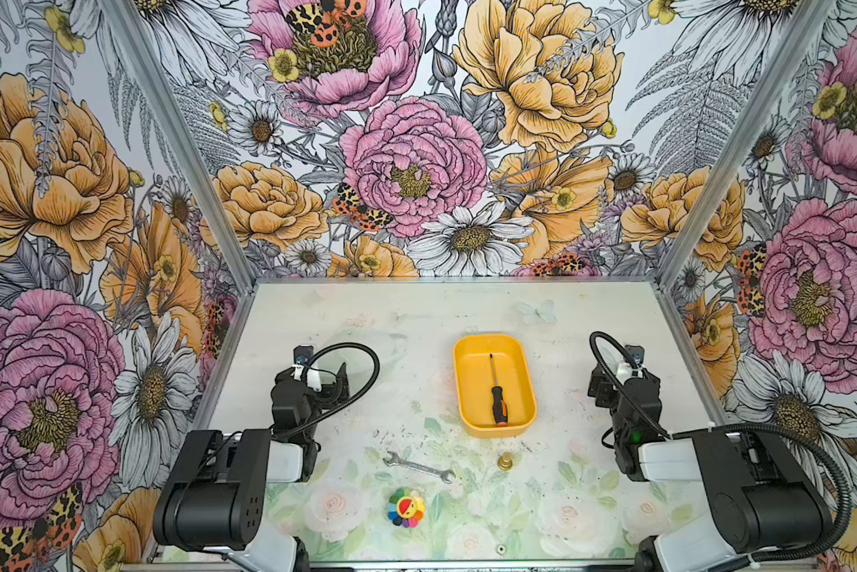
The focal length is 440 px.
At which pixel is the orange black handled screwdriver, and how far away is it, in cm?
(500, 412), 94.7 cm
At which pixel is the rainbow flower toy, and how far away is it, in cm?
(405, 504), 83.6 cm
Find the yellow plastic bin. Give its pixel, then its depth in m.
(513, 366), 1.056 m
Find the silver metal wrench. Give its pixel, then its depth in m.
(394, 461), 0.903 m
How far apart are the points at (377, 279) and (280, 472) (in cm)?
74.3
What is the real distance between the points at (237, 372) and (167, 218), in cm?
37.4
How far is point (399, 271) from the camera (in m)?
1.260
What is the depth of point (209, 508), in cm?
45.4
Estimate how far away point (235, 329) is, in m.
1.195
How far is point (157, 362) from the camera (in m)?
0.884
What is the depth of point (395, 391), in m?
1.015
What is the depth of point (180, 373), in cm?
96.3
